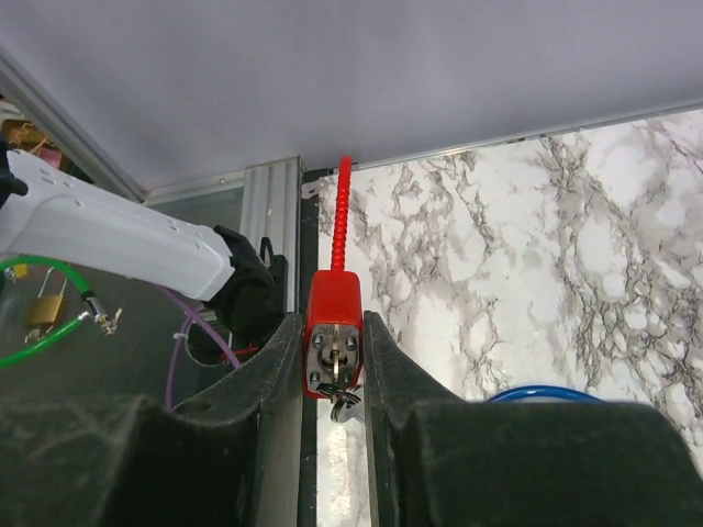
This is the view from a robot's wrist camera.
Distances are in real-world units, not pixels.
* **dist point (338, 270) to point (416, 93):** 53.4 cm
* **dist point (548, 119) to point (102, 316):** 72.7 cm
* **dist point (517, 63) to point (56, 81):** 62.1 cm
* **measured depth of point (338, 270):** 15.5 cm
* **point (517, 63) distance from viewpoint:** 58.4 cm
